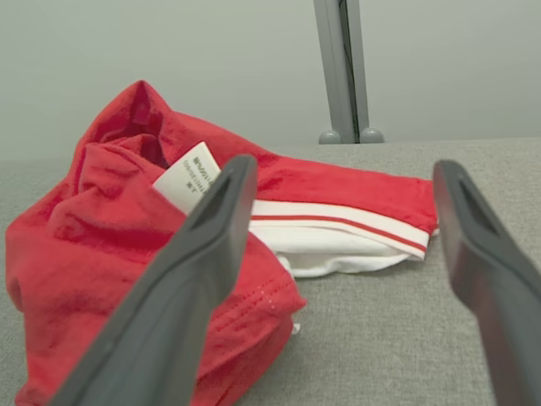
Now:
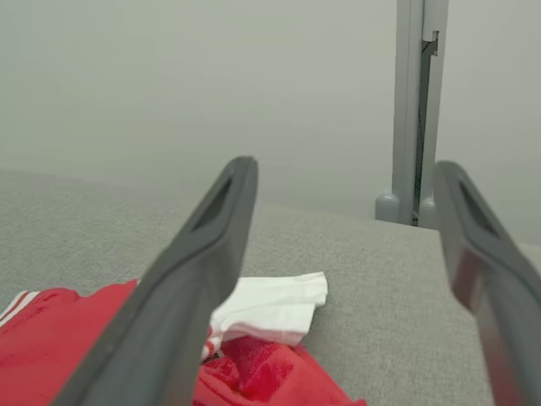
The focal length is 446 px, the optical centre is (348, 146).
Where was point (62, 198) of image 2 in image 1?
[5, 176]
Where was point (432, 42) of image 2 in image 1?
out of view
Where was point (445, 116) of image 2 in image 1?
[369, 48]
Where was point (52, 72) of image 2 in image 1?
out of view
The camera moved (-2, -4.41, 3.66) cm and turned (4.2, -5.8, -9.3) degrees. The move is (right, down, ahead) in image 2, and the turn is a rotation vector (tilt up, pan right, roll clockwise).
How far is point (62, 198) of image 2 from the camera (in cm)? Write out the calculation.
Match in image 1: (5, 176)
Lens distortion: too large to triangulate
Depth: about 46.9 cm
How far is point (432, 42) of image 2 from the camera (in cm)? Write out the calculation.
Match in image 1: out of view, so can't triangulate
Depth: about 61.3 cm
